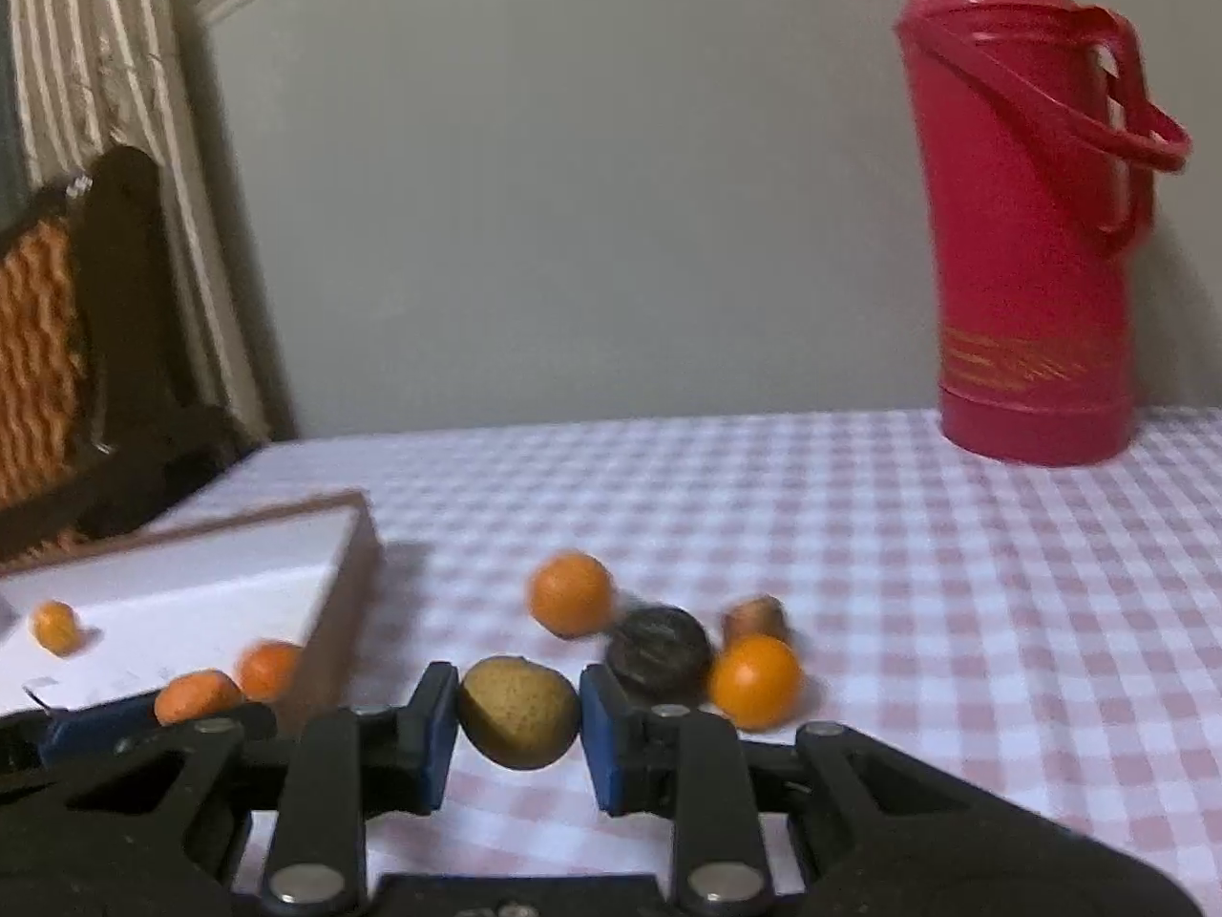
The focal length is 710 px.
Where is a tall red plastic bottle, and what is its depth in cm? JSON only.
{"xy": [1038, 176], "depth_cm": 29.1}
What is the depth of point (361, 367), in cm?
74.6
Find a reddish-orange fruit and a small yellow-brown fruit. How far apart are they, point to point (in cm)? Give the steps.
Reddish-orange fruit: pixel (571, 594), depth: about 30.6 cm
Small yellow-brown fruit: pixel (517, 710), depth: about 13.0 cm
Difference in the image plane: about 2.3 cm
Depth difference = 30.6 - 13.0 = 17.6 cm
Total distance = sqrt(difference in the image plane^2 + depth difference^2) = sqrt(2.3^2 + 17.6^2) = 17.7 cm
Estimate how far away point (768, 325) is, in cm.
54.5
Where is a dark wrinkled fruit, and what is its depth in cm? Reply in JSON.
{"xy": [661, 650], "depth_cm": 25.5}
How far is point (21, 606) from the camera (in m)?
0.442
